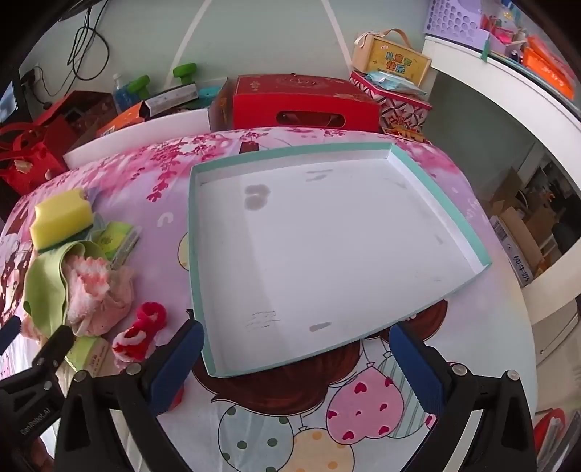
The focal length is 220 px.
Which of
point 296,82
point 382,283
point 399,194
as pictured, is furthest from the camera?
point 296,82

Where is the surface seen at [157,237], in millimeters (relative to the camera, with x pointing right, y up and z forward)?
(-149, 21, 210)

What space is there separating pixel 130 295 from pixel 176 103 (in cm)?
43.9

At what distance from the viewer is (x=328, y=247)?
0.699 ft

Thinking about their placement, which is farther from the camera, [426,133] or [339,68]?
[426,133]

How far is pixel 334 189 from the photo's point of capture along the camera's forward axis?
0.852 ft

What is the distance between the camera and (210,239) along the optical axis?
0.694 ft

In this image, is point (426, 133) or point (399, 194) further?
point (426, 133)

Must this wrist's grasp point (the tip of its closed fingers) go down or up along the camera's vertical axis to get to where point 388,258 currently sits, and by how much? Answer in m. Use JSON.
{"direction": "up", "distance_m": 0.035}

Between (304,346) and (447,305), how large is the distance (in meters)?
0.15

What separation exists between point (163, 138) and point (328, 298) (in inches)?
16.53

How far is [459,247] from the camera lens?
0.731 ft

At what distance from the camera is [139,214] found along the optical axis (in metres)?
0.23

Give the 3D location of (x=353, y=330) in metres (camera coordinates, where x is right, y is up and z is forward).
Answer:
(0.048, -0.061, 0.171)

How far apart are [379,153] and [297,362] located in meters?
0.31

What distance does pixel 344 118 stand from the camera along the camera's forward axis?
42.2 cm

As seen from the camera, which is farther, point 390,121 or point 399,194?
point 390,121

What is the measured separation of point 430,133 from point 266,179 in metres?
0.89

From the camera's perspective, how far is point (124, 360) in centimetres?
10.6

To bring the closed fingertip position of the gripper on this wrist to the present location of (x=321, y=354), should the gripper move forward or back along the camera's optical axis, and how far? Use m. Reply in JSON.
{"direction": "forward", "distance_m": 0.033}

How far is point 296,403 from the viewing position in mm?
139

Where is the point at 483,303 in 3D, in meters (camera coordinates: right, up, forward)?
(0.220, -0.055, 0.187)

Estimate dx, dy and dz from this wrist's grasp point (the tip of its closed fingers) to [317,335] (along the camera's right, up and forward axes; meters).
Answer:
(0.017, -0.026, 0.039)

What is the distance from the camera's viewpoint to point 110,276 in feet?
0.44

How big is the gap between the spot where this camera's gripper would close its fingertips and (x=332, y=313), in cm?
5.8

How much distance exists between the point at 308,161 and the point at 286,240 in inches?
5.24

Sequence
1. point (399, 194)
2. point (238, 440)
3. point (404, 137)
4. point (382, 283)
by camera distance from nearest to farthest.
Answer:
1. point (238, 440)
2. point (382, 283)
3. point (399, 194)
4. point (404, 137)
